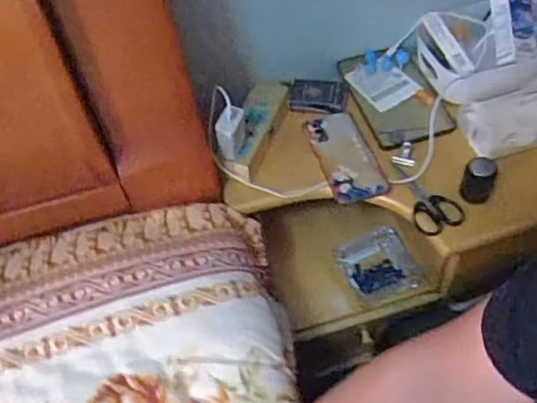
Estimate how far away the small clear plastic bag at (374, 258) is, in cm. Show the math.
Opposite edges: (374, 230), (404, 292)
True size ≈ 10.6 cm
Apparent size = sqrt((404 - 374)^2 + (292 - 230)^2) = 69 px
Focal length ≈ 570 px
Depth = focal length * true size / apparent size = 570 * 10.6 / 69 = 87.6 cm
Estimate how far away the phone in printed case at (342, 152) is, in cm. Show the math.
Opposite edges: (327, 115), (366, 199)
True size ≈ 13.3 cm
Apparent size = sqrt((366 - 327)^2 + (199 - 115)^2) = 93 px
Depth = focal length * true size / apparent size = 570 * 13.3 / 93 = 81.5 cm
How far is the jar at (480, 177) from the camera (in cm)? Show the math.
Opposite edges: (485, 157), (472, 203)
True size ≈ 6.2 cm
Apparent size = sqrt((485 - 472)^2 + (203 - 157)^2) = 48 px
Depth = focal length * true size / apparent size = 570 * 6.2 / 48 = 73.6 cm
